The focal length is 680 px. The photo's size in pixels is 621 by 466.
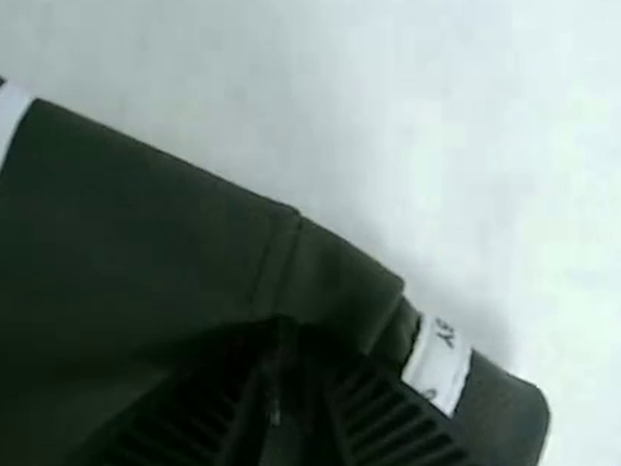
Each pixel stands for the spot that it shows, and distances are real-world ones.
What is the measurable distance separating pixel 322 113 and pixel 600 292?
61 millimetres

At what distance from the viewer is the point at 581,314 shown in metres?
0.125

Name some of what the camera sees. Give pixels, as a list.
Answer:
- label (439,361)

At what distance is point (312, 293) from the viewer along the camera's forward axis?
117 mm

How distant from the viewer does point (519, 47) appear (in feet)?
0.381

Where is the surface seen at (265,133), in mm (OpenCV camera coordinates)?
(-8, -17, 117)

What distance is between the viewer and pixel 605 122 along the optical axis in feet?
0.391

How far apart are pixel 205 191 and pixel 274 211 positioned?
0.012 meters

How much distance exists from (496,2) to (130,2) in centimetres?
6.1

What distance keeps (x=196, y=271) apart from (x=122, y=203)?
0.055 feet

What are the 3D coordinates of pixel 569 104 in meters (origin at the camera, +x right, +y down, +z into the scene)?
(0.046, -0.023, 0.118)

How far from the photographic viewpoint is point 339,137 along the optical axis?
0.117m

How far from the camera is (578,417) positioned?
128mm

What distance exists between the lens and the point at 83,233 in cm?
11.6

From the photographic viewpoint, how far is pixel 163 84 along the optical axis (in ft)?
0.380
